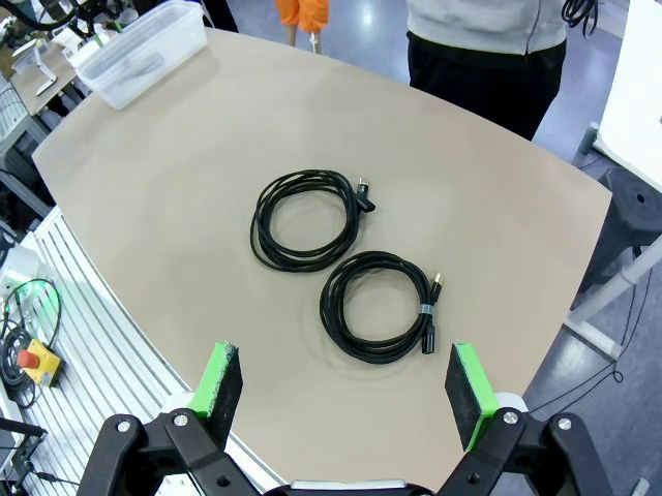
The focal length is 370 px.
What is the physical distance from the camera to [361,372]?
420mm

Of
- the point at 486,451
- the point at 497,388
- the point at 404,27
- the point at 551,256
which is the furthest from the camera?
the point at 404,27

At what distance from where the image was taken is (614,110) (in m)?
0.552

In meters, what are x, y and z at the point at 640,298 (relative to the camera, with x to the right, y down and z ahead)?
(1.272, 0.165, 1.165)

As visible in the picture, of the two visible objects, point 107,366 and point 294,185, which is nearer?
point 294,185

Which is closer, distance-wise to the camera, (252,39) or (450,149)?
(450,149)

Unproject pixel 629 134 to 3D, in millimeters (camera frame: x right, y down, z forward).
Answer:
(565, -236, 523)

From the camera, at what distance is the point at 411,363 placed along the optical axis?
416mm

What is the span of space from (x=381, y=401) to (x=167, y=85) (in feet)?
2.649

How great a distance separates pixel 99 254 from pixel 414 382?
1.773 feet

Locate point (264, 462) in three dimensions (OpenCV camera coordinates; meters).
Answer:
(-0.080, 0.238, 0.386)

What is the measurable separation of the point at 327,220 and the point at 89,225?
0.456 m

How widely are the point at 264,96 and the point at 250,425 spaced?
0.573 m

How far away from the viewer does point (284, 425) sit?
40.4cm

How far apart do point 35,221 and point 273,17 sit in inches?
89.51

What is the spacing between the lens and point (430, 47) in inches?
26.99

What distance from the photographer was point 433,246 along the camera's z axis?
18.76 inches

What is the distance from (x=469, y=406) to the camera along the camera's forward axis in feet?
0.360

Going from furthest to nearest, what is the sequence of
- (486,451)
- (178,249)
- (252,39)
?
1. (252,39)
2. (178,249)
3. (486,451)

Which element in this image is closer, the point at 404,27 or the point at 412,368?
the point at 412,368

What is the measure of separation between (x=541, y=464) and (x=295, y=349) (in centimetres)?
37.8

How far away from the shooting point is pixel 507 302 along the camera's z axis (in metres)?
0.429

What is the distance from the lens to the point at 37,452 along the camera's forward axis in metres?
0.555
